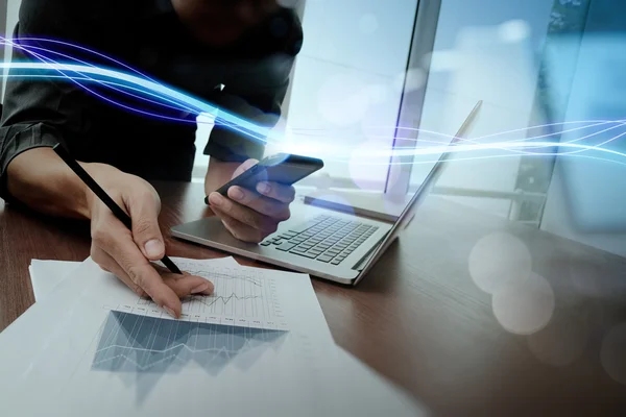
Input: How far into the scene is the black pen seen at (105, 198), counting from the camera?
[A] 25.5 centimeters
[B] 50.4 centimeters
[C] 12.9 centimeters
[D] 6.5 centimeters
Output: B
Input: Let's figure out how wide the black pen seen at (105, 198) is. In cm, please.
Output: 0.7 centimeters.
